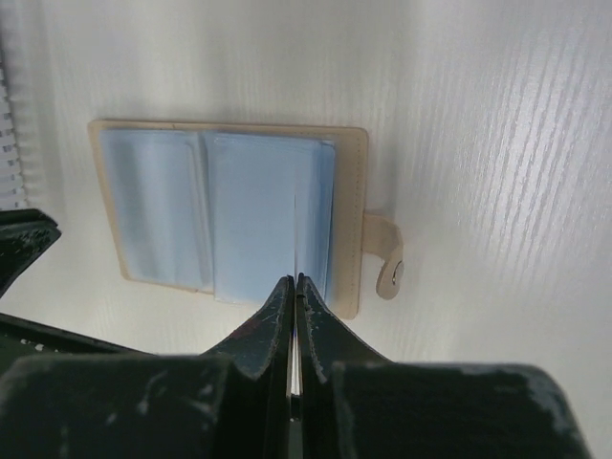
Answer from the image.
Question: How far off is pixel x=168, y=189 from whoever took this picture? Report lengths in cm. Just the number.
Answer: 21.2

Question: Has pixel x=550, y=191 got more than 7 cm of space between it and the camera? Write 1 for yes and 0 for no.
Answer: 1

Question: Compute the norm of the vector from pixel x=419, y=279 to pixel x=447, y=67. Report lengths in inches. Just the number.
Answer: 3.9

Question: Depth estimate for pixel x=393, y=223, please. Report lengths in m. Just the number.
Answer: 0.181

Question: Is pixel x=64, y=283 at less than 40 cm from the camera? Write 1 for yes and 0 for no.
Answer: 1

